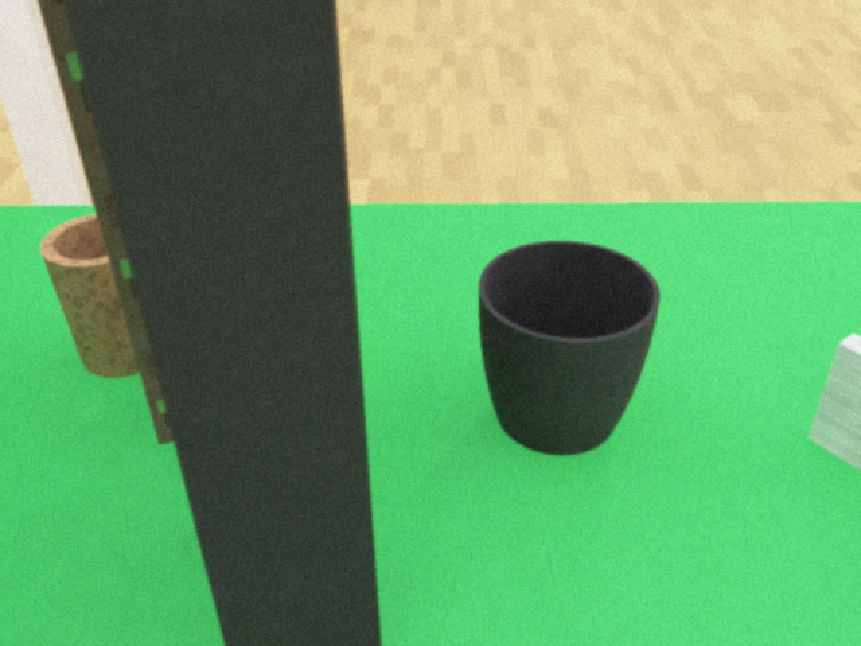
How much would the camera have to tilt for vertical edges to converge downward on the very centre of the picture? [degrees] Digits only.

53

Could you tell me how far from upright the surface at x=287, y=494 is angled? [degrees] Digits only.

0

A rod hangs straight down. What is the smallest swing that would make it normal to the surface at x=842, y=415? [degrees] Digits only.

90

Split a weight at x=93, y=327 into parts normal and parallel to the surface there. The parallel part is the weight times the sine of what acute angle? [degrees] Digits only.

87

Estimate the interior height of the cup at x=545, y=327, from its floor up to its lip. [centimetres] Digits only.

5.9

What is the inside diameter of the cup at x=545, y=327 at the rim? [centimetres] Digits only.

6.3

